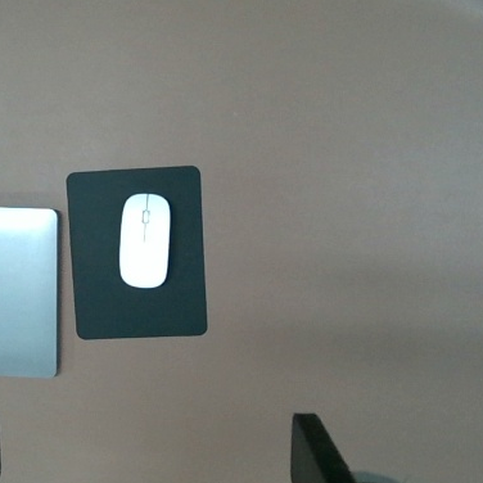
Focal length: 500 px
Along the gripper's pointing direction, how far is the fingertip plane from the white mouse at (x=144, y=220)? 17.2 inches in the pointing direction.
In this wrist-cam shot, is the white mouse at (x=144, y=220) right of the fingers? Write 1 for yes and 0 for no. 0
